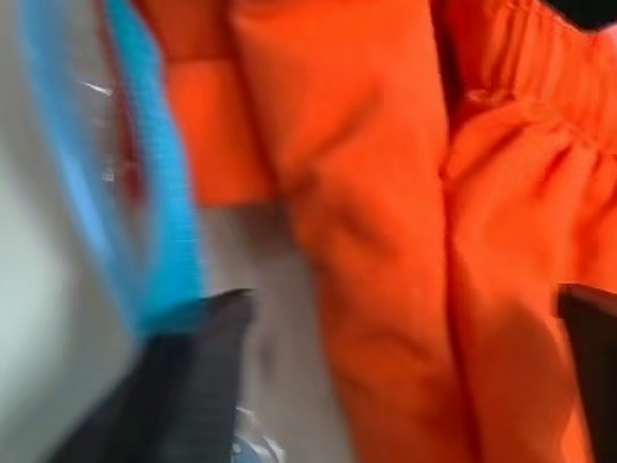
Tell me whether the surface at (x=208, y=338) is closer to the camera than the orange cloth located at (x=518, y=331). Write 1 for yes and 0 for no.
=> 1
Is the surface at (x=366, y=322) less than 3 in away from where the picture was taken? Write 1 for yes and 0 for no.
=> 0
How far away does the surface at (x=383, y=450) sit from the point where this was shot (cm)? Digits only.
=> 10.6
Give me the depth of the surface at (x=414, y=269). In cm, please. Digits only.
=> 10.9
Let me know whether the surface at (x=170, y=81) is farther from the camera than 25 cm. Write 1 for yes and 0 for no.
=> 0
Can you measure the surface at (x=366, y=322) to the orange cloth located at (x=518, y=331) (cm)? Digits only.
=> 2.6
